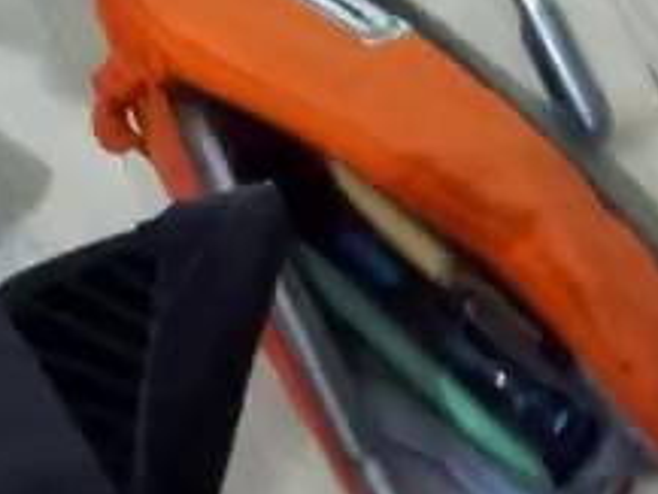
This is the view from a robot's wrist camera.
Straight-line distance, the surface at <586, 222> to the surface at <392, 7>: 0.11 metres.
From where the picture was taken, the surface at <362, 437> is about 0.30 metres away.
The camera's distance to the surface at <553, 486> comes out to 0.34 metres.
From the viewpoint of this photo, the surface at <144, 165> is 0.41 metres away.
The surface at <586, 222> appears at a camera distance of 0.29 metres.
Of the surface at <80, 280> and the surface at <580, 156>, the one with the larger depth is the surface at <580, 156>.
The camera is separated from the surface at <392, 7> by 0.37 metres.
